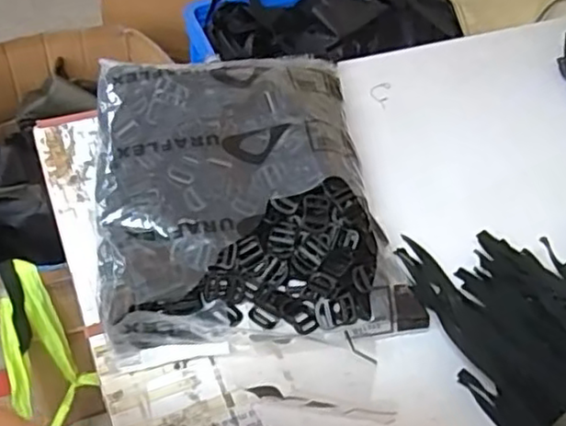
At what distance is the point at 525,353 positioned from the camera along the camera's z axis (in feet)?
1.776

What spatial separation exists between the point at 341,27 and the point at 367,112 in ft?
1.278

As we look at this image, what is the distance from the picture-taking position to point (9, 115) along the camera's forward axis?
3.986ft

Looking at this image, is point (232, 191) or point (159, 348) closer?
point (159, 348)

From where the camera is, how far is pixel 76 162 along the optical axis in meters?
0.666

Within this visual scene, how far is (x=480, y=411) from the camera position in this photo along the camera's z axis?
1.741 feet

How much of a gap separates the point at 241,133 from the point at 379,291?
0.206 m

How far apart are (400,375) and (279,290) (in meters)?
0.129

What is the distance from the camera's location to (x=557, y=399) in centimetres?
51.5

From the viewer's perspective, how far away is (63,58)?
1.196 m

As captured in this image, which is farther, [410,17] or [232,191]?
[410,17]

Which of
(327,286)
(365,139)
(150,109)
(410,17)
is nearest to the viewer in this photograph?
(327,286)

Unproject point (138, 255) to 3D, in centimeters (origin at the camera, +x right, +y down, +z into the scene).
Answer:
(-12.6, 3.7, 56.2)

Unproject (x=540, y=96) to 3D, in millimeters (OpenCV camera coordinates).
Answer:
(320, -145, 800)

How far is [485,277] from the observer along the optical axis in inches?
23.49

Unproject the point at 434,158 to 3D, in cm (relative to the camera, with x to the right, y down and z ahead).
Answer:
(17.0, -6.1, 72.5)

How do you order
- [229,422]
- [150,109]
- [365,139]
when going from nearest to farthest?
[229,422] < [150,109] < [365,139]

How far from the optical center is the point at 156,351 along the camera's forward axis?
52.4 cm

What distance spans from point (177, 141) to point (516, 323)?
349 millimetres

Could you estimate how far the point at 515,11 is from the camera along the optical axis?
3.877 ft

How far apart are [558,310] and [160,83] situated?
43.3cm

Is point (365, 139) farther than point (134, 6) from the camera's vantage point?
No

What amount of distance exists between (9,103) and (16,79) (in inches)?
2.07
